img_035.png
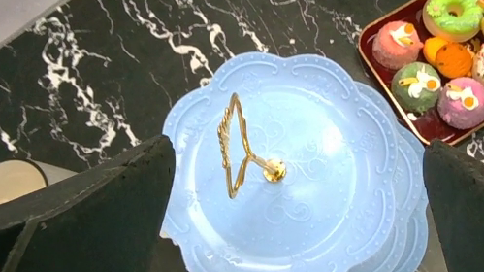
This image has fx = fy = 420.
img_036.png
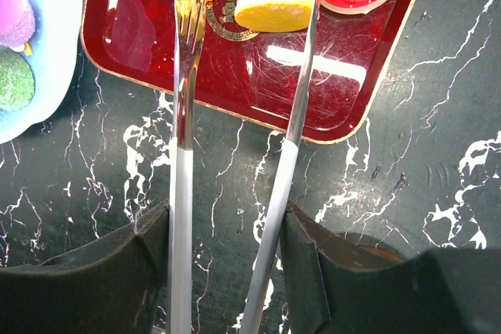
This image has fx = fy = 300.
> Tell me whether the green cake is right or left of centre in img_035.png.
right
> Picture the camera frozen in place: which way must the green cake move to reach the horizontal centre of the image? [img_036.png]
right
